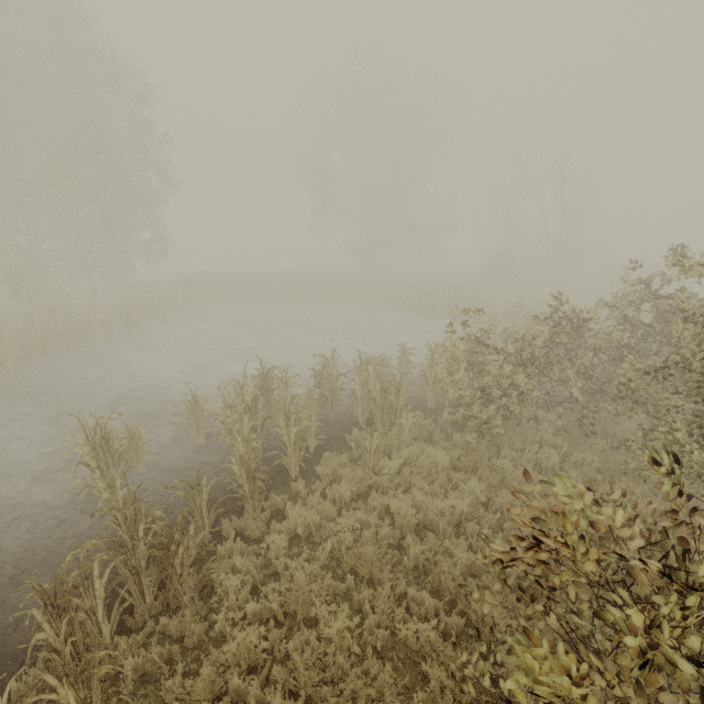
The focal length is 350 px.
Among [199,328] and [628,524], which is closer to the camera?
[628,524]

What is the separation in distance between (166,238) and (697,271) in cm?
2532

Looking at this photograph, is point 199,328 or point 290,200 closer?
point 199,328

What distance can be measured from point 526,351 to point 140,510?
26.6 feet

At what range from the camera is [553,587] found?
314 cm

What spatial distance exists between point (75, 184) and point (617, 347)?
21042 mm

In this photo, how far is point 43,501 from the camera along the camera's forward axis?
7.22m

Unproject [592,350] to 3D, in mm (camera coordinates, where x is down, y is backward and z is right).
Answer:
(-42, -8953, 6113)

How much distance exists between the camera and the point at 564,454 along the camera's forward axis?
8.62m

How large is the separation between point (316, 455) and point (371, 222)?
3103cm

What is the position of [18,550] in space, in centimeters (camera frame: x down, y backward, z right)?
(345, -612, -580)

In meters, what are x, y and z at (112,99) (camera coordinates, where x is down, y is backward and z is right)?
(-12.65, -17.64, -11.99)

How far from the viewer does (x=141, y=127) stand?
731 inches

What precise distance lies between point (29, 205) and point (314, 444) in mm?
18150

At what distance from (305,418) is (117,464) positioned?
3.84m

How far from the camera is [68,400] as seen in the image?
11250 millimetres

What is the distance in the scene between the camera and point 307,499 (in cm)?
707

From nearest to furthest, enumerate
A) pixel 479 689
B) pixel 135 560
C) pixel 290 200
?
pixel 479 689 < pixel 135 560 < pixel 290 200

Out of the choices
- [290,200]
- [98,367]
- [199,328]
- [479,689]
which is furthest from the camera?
[290,200]

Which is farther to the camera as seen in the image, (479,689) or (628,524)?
(479,689)

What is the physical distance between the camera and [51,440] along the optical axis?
9.23 meters

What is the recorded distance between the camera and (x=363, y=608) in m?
5.04

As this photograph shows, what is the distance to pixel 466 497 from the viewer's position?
20.9 feet
